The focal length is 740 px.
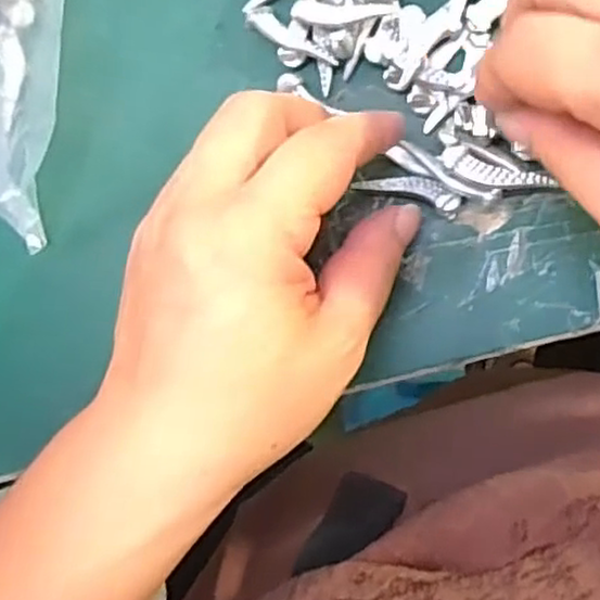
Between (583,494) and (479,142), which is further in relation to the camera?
(479,142)

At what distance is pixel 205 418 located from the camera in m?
0.203

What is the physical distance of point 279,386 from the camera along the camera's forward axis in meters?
0.205

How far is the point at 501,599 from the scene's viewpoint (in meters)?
0.194

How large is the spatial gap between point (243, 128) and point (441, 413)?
22.7 centimetres

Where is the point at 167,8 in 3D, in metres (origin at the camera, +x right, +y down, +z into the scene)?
(-0.049, -0.112, 0.285)

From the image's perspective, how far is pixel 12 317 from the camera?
0.296 meters

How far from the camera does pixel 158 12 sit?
0.285 metres

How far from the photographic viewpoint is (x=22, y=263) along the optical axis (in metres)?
0.294

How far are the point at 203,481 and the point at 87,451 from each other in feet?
0.119

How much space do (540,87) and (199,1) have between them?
15.9 cm

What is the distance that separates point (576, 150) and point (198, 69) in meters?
0.151

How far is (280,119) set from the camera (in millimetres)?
222

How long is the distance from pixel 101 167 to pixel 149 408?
0.117 metres

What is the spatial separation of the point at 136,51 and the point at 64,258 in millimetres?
82

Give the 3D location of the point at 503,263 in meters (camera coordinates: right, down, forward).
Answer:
(0.071, -0.013, 0.251)

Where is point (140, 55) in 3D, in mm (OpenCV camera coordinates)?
(-58, -93, 283)

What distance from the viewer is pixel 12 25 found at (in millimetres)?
292

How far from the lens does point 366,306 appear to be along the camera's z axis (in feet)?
0.732

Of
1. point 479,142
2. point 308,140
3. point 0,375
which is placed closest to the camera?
point 308,140

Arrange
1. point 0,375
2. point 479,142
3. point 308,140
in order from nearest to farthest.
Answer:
point 308,140, point 479,142, point 0,375

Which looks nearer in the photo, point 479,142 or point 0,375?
point 479,142
